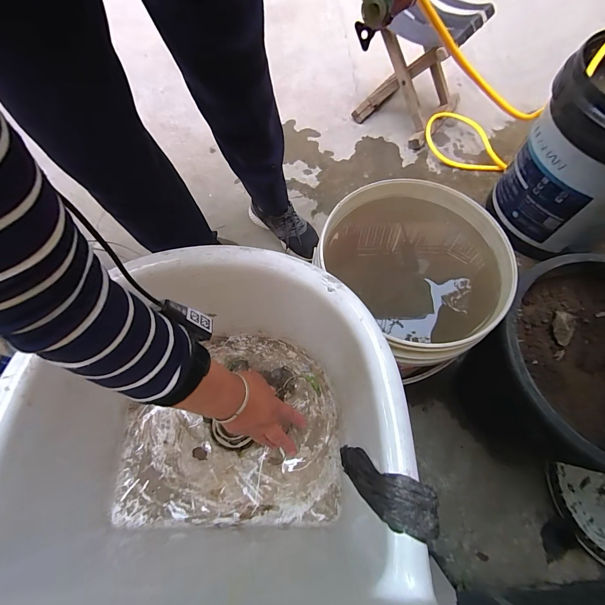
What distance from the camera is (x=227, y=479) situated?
0.53 m

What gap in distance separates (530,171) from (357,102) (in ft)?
2.31

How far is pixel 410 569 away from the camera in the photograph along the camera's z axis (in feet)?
0.96

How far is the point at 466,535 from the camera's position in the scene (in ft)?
2.17

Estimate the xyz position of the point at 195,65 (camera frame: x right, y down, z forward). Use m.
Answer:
(-0.186, -0.410, 0.565)

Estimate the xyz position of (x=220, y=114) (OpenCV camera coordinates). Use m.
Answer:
(-0.161, -0.369, 0.642)

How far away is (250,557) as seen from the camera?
49.1cm

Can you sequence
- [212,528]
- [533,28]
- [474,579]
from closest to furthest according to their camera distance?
[212,528]
[474,579]
[533,28]

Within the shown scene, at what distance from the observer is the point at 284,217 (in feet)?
2.91

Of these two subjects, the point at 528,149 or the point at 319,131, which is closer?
the point at 528,149

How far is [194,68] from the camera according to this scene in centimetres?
57.0

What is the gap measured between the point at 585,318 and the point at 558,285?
2.74 inches

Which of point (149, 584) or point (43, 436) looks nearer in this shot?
point (43, 436)

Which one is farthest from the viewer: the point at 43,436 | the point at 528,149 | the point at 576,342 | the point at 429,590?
the point at 528,149

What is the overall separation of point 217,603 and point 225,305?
42.7cm

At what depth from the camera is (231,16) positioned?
51.1cm

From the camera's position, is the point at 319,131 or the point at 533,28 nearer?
the point at 319,131

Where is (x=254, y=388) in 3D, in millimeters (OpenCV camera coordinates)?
(-65, 115, 437)

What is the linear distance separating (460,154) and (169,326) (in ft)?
3.84

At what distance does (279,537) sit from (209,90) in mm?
765

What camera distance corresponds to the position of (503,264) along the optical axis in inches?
20.01

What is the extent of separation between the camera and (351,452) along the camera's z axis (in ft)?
1.36

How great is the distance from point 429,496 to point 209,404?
0.24 m
